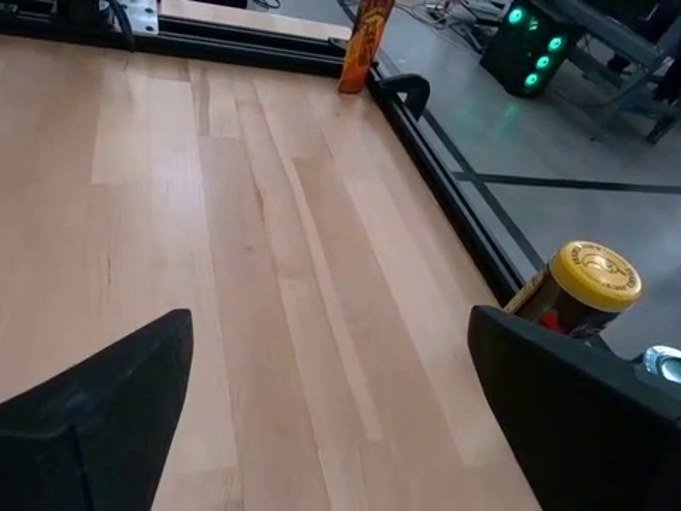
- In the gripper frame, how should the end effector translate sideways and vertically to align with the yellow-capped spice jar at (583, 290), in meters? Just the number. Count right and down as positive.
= [0.167, 0.058]
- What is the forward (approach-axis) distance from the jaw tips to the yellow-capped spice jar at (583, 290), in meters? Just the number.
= 0.148
